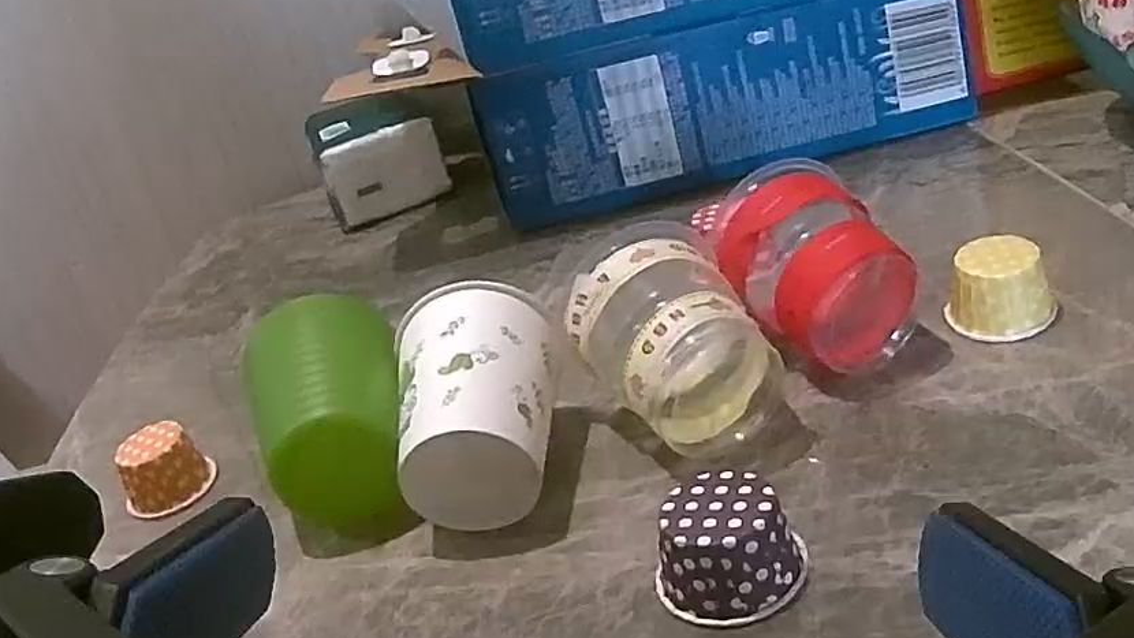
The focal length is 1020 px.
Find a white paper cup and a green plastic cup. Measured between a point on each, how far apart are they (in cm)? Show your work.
White paper cup: pixel (477, 377), depth ≈ 36.0 cm
Green plastic cup: pixel (319, 365), depth ≈ 38.8 cm
Difference in the image plane ≈ 6.6 cm
Depth difference = 38.8 - 36.0 = 2.8 cm
Total distance = sqrt(difference in the image plane^2 + depth difference^2) = sqrt(6.6^2 + 2.8^2) = 7.2 cm
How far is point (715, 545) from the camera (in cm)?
28.7
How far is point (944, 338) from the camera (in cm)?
40.1
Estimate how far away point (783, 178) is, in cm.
41.6
